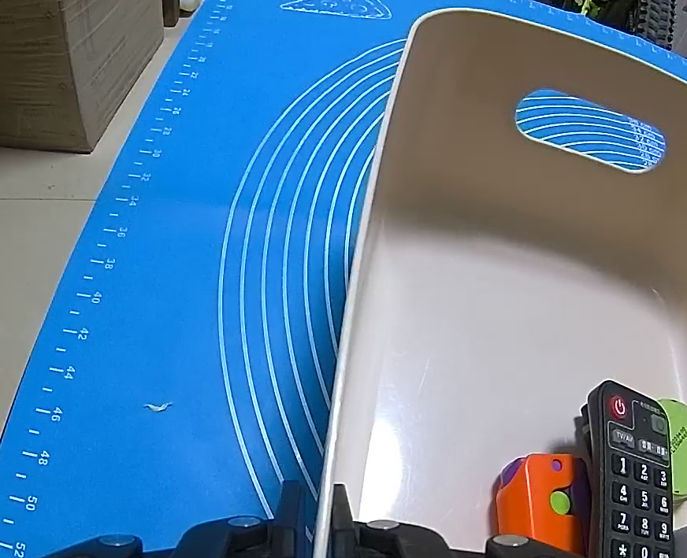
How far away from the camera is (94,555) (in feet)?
0.259

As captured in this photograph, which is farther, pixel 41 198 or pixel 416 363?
pixel 41 198

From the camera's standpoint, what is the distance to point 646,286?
308mm

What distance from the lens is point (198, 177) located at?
12.16 inches

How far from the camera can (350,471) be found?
0.223 metres

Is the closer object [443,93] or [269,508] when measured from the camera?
[269,508]

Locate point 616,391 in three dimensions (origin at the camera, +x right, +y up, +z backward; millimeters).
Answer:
(110, -42, -215)

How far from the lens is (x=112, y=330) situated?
0.247 meters

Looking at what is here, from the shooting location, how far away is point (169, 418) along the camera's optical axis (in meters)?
0.228

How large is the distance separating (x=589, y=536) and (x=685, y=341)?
0.503 ft

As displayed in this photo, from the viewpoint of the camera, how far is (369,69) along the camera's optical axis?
395 mm

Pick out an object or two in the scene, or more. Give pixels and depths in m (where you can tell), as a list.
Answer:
- blue mat (157,281): 0.266 m
- beige bin (370,251)

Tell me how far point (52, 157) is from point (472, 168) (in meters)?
0.887

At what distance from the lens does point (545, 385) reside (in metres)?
0.265

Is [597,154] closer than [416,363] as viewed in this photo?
No

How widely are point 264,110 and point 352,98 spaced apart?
59 mm

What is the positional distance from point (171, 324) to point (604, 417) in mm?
187

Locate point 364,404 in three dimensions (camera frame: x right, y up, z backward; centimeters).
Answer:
(0.9, -5.2, -24.3)
